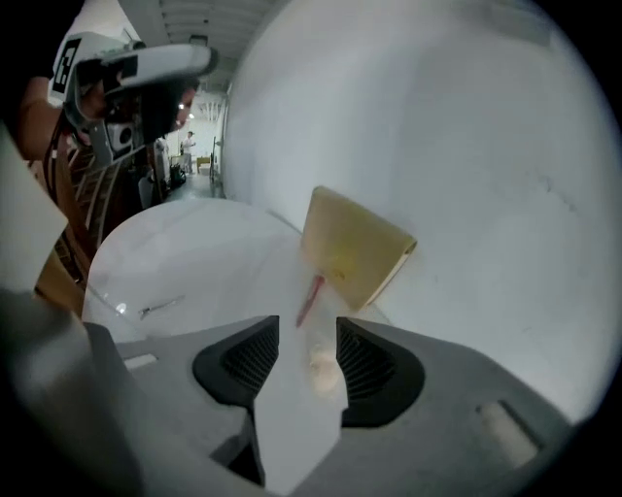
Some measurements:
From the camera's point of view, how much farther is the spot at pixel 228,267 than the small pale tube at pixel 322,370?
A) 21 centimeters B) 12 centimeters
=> B
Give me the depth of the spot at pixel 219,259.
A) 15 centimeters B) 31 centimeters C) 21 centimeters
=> B
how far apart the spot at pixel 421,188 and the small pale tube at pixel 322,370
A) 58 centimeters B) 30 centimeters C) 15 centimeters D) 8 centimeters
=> B
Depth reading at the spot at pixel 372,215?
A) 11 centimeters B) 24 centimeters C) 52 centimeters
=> B
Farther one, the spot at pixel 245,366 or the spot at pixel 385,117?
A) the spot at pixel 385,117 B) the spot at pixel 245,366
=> A
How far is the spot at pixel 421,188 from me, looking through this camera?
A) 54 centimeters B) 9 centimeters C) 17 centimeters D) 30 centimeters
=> C
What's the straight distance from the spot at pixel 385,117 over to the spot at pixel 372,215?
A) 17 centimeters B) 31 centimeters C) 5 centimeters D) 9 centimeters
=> A
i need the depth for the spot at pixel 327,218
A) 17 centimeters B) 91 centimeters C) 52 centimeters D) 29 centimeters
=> D
